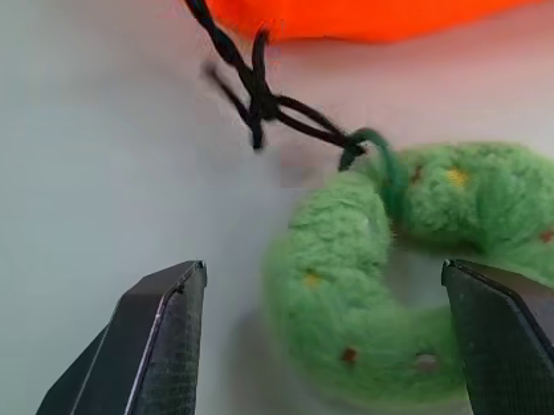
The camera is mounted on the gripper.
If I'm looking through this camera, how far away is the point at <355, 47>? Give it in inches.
The point at <355, 47> sits about 6.2 in away.
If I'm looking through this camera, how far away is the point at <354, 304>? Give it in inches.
The point at <354, 304> sits about 3.8 in away.
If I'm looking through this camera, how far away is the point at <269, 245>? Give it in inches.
The point at <269, 245> sits about 4.8 in away.
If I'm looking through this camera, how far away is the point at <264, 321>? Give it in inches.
The point at <264, 321> sits about 4.4 in away.
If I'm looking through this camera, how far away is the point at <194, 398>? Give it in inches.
The point at <194, 398> sits about 3.5 in away.
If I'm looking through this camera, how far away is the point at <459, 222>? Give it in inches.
The point at <459, 222> sits about 4.6 in away.
